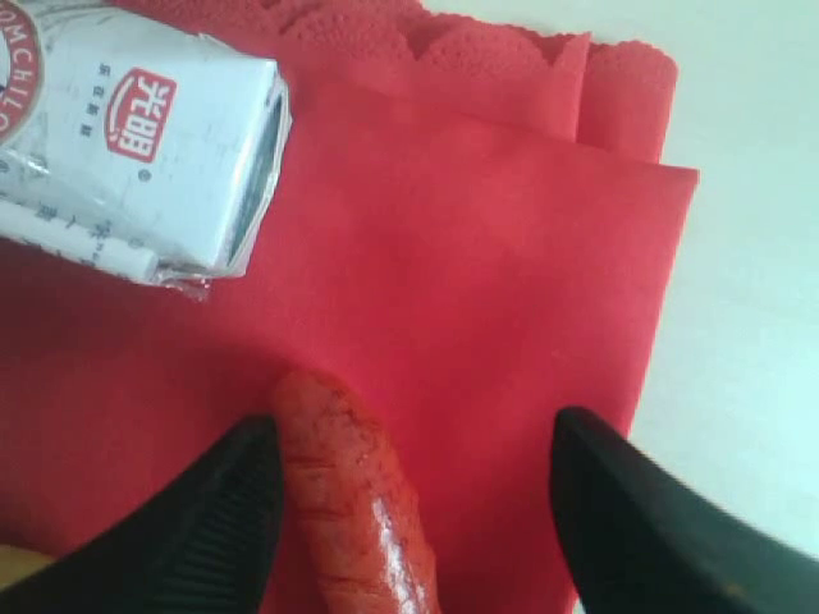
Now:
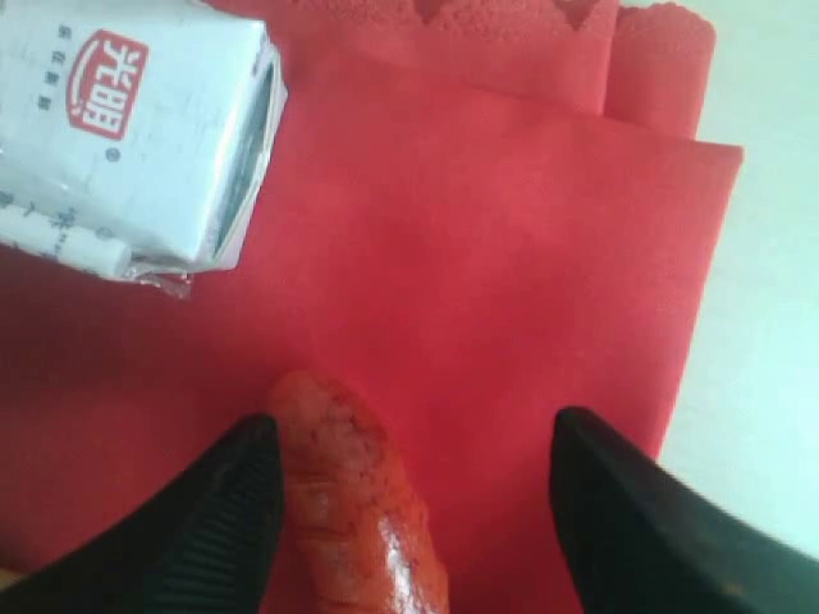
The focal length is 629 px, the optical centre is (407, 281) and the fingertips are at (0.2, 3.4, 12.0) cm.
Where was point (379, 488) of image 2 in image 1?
[373, 473]
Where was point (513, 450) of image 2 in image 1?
[496, 442]
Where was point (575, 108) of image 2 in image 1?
[550, 134]
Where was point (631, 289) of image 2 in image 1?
[600, 297]
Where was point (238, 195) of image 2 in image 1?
[250, 210]
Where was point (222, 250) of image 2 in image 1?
[235, 258]
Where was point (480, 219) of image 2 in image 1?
[466, 233]
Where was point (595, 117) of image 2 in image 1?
[569, 142]
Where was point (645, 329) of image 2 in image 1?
[613, 332]
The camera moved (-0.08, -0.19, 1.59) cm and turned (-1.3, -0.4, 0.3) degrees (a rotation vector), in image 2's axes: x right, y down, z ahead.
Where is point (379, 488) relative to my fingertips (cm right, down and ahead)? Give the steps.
Match in image 1: (373, 473)
Lens distortion: small
Without the rotation = (373, 473) rotated by (1.3, 0.4, -0.3) degrees = (379, 458)
Parallax in y = 458 − 488 = -30 px
Pixels from centre = 458 − 281 = 177 px
Depth = (focal length × move down − pixels from centre × move ahead) / parallax = (629 × (-0.19) − 177 × 1.59) / (-30) = (-119.51 − 281.43) / (-30) = -400.94 / (-30) = 13.4 cm
Right of the camera = (x − centre x) × depth / focal length = (379 − 407) × 13.4 / 629 = -0.6 cm
Down from the camera = (y − centre y) × depth / focal length = (488 − 281) × 13.4 / 629 = 4.4 cm
From the fingertips = (right, down, depth) − fingertips = (-0.6, 4.4, 13.4) − (0.2, 3.4, 12.0) = (-0.8, 1.0, 1.4) cm
Would the fingertips close on that exact spot? maybe
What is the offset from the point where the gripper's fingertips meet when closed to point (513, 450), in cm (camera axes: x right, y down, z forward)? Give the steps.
Match in image 1: (496, 442)
Lens distortion: small
Without the rotation = (496, 442) rotated by (1.3, 0.4, -0.3) degrees = (501, 427)
Parallax in y = 427 − 450 = -23 px
Pixels from centre = 427 − 281 = 146 px
Depth = (focal length × move down − pixels from centre × move ahead) / parallax = (629 × (-0.19) − 146 × 1.59) / (-23) = (-119.51 − 232.14) / (-23) = -351.65 / (-23) = 15.3 cm
Right of the camera = (x − centre x) × depth / focal length = (513 − 407) × 15.3 / 629 = 2.6 cm
Down from the camera = (y − centre y) × depth / focal length = (450 − 281) × 15.3 / 629 = 4.1 cm
From the fingertips = (right, down, depth) − fingertips = (2.6, 4.1, 15.3) − (0.2, 3.4, 12.0) = (2.4, 0.7, 3.3) cm
Would the fingertips close on that exact spot? no
